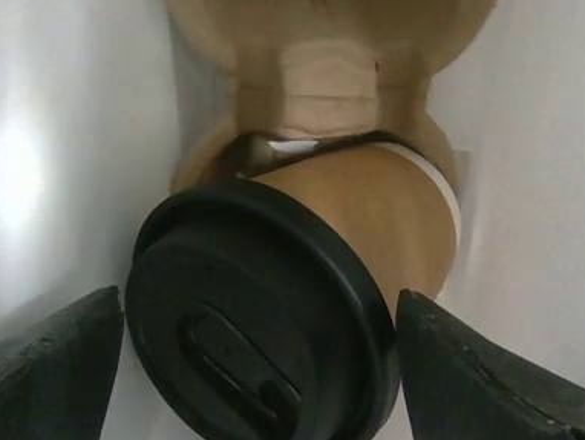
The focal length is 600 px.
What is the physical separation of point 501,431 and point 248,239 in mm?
81

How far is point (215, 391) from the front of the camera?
156mm

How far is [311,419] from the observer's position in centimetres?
14.2

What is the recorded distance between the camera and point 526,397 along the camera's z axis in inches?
3.21

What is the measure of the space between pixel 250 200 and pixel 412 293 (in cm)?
4.5

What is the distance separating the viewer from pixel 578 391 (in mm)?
86

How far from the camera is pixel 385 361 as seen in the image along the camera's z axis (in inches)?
5.76

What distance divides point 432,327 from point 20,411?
7.5 centimetres

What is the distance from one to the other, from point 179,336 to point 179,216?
3.2cm

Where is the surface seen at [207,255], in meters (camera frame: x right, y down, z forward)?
(-0.020, 0.008, 0.144)

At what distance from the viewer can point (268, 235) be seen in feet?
0.483

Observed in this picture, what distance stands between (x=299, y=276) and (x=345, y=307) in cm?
1.3

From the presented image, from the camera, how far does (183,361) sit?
6.24 inches

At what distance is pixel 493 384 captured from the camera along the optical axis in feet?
0.286

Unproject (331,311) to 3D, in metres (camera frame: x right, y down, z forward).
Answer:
(0.009, 0.022, 0.142)

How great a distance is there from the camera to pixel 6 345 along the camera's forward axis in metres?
0.102

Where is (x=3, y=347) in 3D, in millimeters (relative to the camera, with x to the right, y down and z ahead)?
(-50, 22, 101)
